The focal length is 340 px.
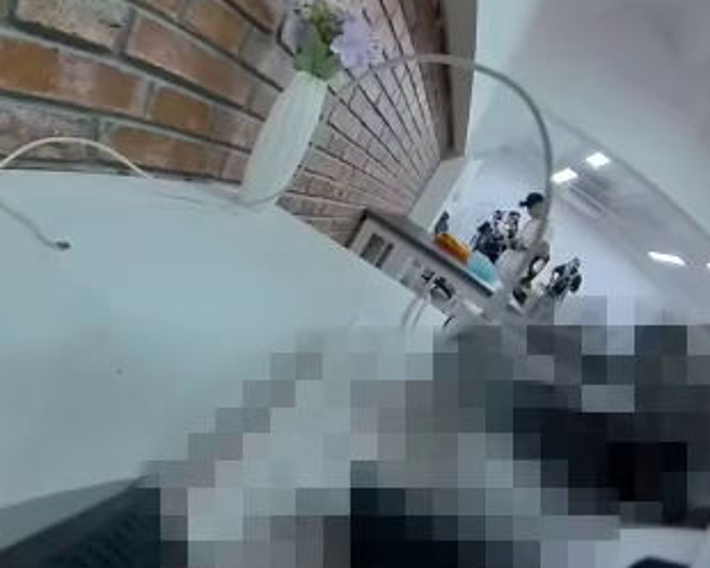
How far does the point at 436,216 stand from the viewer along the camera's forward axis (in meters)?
3.156

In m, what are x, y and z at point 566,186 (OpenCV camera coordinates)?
(2.892, -1.302, 4.561)

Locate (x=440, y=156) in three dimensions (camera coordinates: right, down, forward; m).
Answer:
(0.710, -1.011, 2.796)

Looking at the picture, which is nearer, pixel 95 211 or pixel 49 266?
pixel 49 266

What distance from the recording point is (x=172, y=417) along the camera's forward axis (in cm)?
12.6

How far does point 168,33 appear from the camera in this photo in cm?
30.5

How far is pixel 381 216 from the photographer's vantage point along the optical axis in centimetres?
161.5

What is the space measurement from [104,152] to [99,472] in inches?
14.58

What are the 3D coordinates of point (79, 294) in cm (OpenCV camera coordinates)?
(-15.0, 0.4, 15.1)

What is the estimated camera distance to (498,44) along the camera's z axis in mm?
1450

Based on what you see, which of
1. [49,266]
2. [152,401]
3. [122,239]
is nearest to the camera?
[152,401]

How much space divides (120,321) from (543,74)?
11.750ft

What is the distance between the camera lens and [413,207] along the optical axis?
3056 millimetres

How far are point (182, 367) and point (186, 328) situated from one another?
0.034 meters

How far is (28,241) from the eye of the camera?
157 millimetres

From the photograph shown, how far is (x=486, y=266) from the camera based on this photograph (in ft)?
6.074

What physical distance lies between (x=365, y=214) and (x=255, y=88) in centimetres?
113.0

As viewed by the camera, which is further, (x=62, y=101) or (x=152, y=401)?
(x=62, y=101)

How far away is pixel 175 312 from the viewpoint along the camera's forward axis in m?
0.189

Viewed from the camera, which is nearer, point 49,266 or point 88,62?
point 49,266

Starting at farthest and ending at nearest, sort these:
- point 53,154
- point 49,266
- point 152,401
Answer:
1. point 53,154
2. point 49,266
3. point 152,401

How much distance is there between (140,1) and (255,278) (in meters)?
0.313

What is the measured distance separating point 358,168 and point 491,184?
13.491 feet
